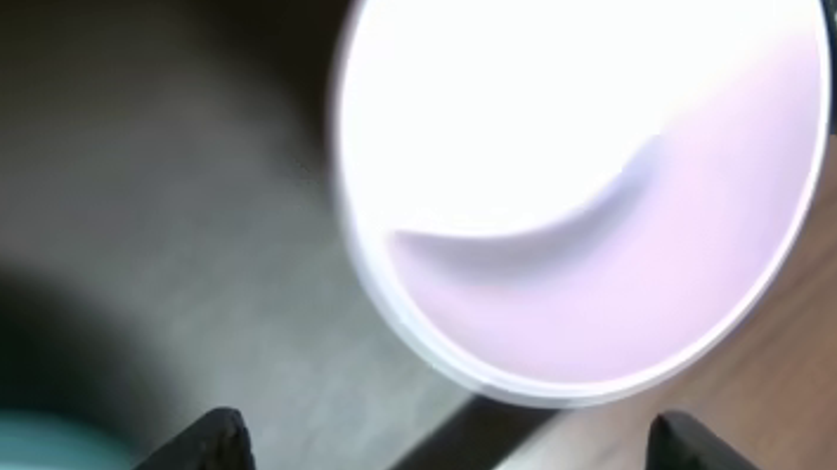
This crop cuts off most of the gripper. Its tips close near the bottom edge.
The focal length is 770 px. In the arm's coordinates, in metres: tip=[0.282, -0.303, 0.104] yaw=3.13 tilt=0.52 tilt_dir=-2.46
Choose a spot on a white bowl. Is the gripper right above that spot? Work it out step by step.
White bowl: pixel (587, 112)
Where the gripper would land: (269, 270)
Gap right in the picture ≈ 0.085 m
Gap up in the picture ≈ 0.037 m
Picture right, in the arm's axes = (cos(yaw), sin(yaw)) = (cos(3.13), sin(3.13)) = (-1.000, 0.012)
Picture up, in the arm's axes = (-sin(yaw), cos(yaw)) = (-0.012, -1.000)
Move = gap right × picture right + gap up × picture up = 0.085 × (-1.000, 0.012) + 0.037 × (-0.012, -1.000) = (-0.085, -0.036) m
Target = tip + move = (0.282, -0.303) + (-0.085, -0.036) = (0.197, -0.339) m
Distance to move = √((-0.085)² + (-0.036)²) = 0.092 m
Lined up (within 0.02 m)? 0.092 ≥ 0.02, so no
